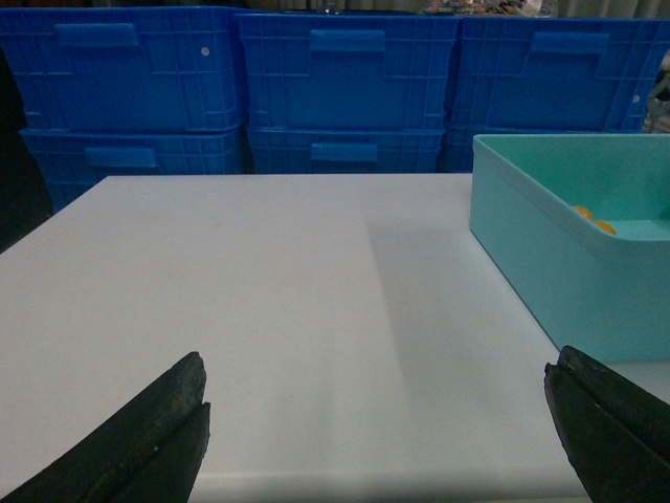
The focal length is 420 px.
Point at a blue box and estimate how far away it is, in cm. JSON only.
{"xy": [325, 72], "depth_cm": 59.8}
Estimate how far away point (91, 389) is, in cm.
27.4
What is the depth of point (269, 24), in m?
0.566
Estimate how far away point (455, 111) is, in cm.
66.2
